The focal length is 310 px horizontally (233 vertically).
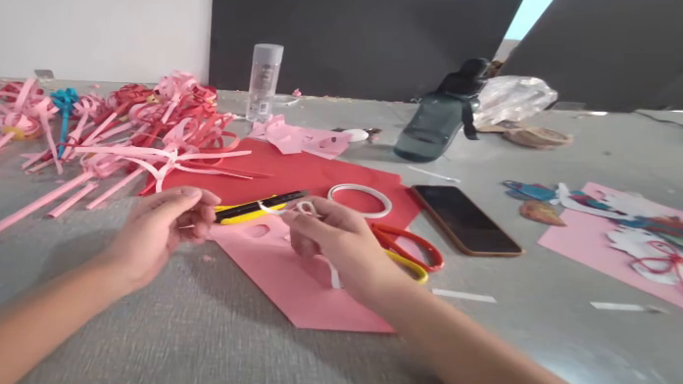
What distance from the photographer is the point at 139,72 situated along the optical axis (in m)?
0.713

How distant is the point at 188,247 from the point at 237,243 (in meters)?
0.060

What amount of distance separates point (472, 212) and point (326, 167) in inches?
9.06

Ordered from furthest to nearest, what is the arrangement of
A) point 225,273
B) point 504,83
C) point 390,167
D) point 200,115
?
point 504,83 → point 390,167 → point 200,115 → point 225,273

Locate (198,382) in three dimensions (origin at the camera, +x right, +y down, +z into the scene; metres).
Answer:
(-0.111, 0.204, 0.230)

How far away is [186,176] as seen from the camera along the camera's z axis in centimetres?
44.4

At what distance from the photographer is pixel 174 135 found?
0.475m

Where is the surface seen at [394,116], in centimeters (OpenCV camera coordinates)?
(12.4, -25.5, 86.9)

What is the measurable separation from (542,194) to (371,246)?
48.3 centimetres

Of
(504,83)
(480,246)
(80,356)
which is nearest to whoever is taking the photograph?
(80,356)

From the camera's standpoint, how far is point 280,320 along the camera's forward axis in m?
0.300

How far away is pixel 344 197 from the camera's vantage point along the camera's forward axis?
0.495m

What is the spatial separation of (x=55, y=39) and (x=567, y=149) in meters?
1.313

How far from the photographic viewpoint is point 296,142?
62.8 cm

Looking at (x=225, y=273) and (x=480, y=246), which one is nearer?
(x=225, y=273)

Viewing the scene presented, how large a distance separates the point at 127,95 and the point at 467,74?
24.32 inches

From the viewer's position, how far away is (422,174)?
2.053 feet

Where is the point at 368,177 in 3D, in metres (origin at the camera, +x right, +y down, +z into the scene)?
(0.041, -0.034, 0.570)

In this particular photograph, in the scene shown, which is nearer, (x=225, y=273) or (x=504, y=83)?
(x=225, y=273)

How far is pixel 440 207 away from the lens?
1.773ft

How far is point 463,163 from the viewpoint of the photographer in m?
0.710

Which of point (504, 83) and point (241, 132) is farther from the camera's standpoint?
point (504, 83)

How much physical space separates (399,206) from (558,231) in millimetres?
224
